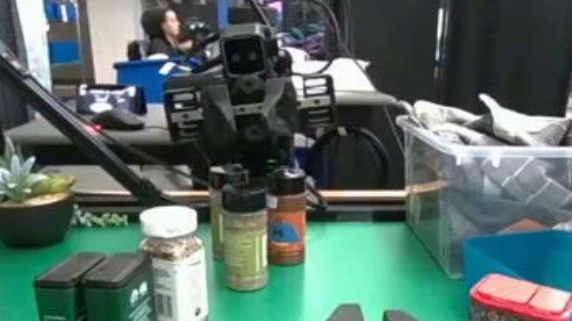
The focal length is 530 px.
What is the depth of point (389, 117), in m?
1.25
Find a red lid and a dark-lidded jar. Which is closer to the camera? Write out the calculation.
Red lid: at (510, 293), depth ≈ 36.8 cm
Dark-lidded jar: at (245, 223), depth ≈ 52.4 cm
Compare the depths: 36.8 < 52.4
Closer: red lid
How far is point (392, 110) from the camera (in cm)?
118.5
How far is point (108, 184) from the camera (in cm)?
94.9
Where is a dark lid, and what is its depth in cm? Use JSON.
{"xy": [63, 275], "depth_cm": 37.8}
